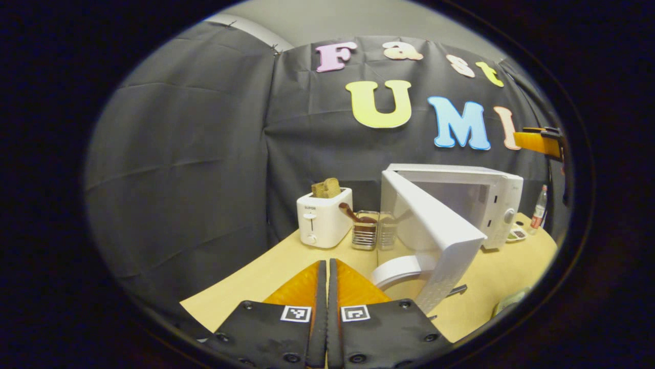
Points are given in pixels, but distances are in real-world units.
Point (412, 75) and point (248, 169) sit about 108.2 centimetres from each other.
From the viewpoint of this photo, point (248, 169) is 77.9 centimetres away.
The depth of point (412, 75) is 60.1 centimetres.
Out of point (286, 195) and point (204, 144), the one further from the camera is point (286, 195).
